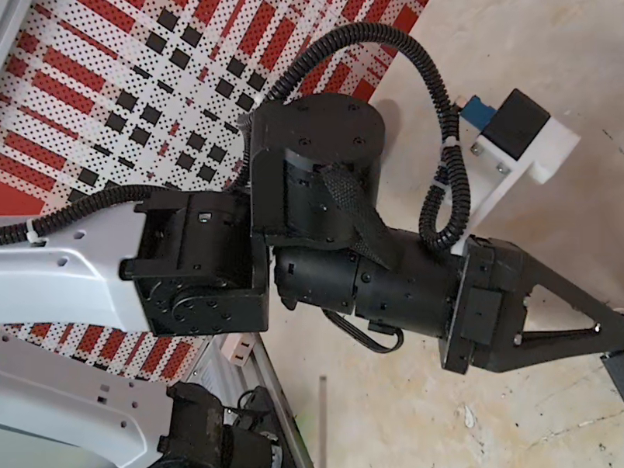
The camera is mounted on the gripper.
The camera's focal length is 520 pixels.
Give the 3D distance separating point (310, 166) and point (168, 246). Tell me briefly.
Answer:
About 108 mm apart.
Find the distance between point (585, 237) and point (68, 119). Tell me briefly.
Answer:
Roughly 604 mm in a straight line.
What is the depth value of point (168, 246)? Answer in a sentence.
Answer:
I'd say 307 mm.
What's the camera depth reading for point (68, 119)? Answer in a sentence.
Answer:
It's about 671 mm away.
Point (178, 36) and point (366, 84): distance? Tell me briefly.
Answer:
approx 278 mm
Tell me the distance from the viewpoint to point (310, 166). Tell me briefly.
Answer:
Depth: 249 mm.
What's the depth of point (178, 36) in this frame? Answer in a sentence.
Answer:
I'd say 677 mm.
i need the depth for point (585, 237)
Answer in a sentence.
Answer:
The camera is 377 mm from point (585, 237).
